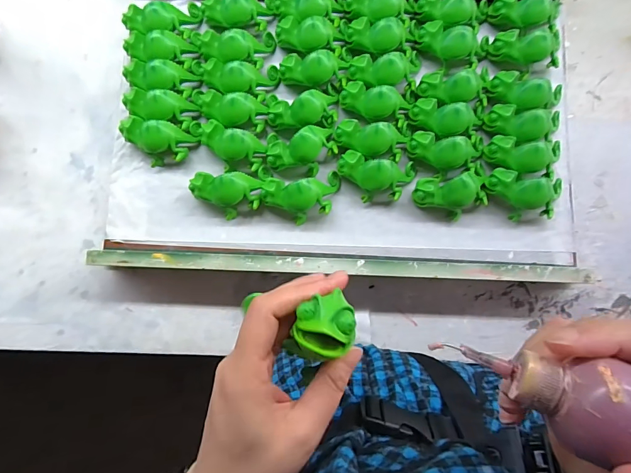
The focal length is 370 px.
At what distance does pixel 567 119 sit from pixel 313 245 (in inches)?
14.86

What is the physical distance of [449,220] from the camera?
476 mm

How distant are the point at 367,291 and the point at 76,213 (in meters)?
0.395

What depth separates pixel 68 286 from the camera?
0.488 metres

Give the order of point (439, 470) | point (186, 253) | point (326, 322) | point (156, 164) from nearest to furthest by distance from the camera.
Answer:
point (326, 322), point (439, 470), point (186, 253), point (156, 164)

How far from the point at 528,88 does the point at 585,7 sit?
184mm

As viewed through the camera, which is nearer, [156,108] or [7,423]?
[156,108]

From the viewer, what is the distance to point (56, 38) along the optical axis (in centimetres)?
51.3

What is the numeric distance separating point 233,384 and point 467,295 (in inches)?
14.58

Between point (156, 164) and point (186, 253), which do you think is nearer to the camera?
point (186, 253)

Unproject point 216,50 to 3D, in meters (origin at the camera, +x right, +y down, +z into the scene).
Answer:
(-0.126, -0.238, 0.470)

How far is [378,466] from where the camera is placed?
0.250 metres

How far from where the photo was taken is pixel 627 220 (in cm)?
47.6

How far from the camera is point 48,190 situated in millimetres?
503

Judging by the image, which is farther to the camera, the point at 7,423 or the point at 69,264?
the point at 7,423

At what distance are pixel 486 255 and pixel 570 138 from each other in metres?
0.197

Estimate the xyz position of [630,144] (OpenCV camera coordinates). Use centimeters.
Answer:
(41.3, -12.2, 48.0)

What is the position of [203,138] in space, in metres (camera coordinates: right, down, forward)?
(-0.139, -0.123, 0.465)

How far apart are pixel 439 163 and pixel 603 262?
0.826 ft

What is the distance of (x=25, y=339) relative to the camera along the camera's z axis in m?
0.483

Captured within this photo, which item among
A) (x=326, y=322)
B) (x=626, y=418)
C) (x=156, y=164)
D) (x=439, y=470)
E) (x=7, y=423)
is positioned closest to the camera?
(x=626, y=418)

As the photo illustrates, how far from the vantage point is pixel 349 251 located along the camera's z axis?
47.1cm

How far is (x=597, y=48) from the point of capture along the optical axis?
0.499 m
